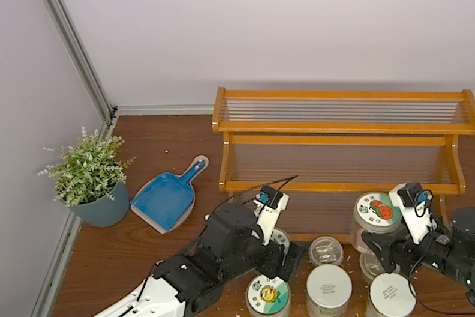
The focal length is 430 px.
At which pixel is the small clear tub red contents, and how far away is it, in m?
(324, 250), 0.894 m
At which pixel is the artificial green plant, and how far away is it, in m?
(87, 169), 0.890 m
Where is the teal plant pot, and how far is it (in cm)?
(107, 211), 91.5 cm
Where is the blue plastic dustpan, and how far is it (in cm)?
(165, 200), 104.8 cm
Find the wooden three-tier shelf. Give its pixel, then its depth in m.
(301, 144), 0.959 m
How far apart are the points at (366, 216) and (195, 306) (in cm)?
32.7
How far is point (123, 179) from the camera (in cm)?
92.2
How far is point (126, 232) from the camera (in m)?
0.997
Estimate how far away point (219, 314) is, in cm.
87.8
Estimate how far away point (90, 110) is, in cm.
123.6
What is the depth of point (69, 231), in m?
1.056
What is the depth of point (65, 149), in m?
0.922
